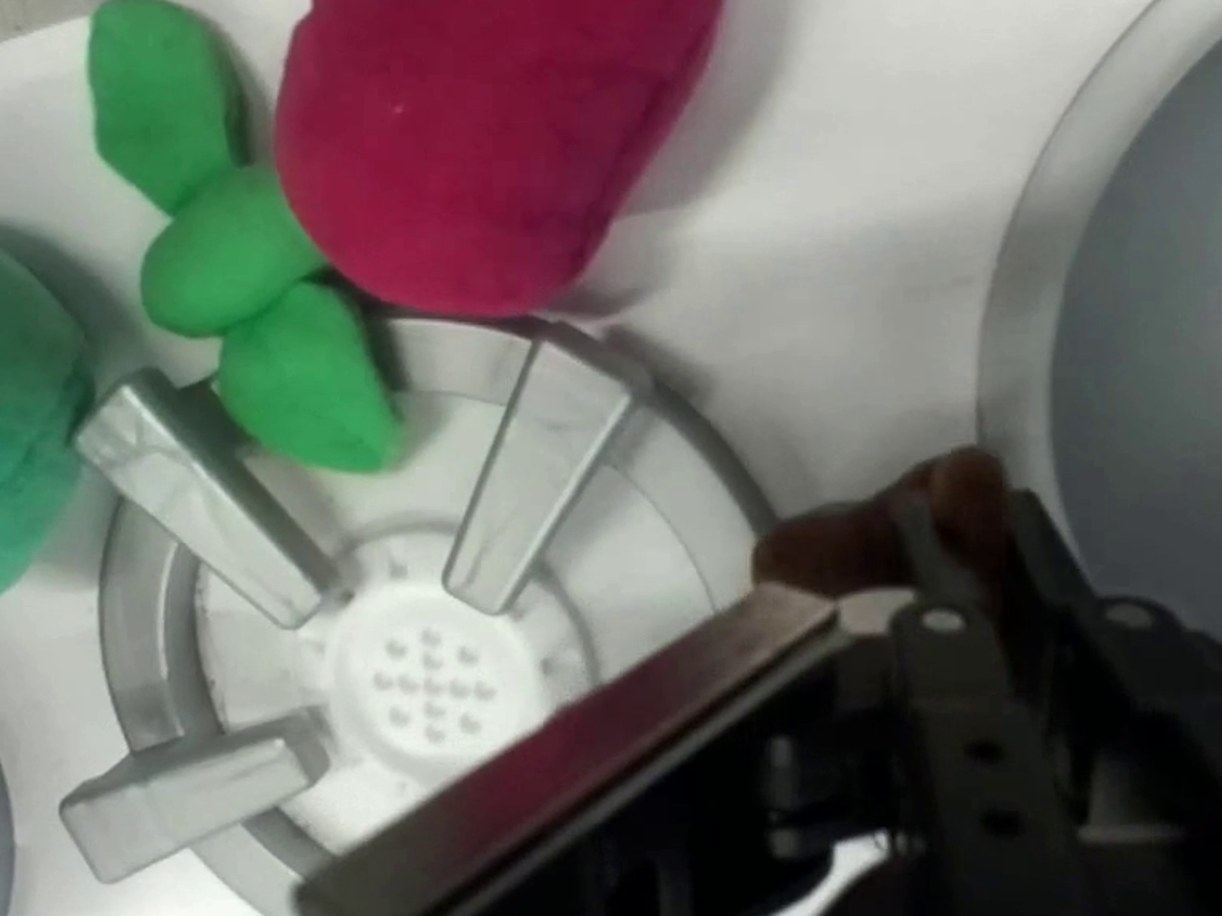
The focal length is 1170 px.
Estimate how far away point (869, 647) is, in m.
0.127
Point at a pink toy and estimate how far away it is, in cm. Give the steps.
Pixel: (499, 42)
Edge pixels: (281, 98), (685, 98)
Span in the image = 685 − 281 = 404 px
True span ≈ 5.6 cm
Depth = focal length × true span / span in the image = 1170 × 5.6 / 404 = 16.2 cm
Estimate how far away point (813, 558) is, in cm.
16.8
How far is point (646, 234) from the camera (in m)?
0.195
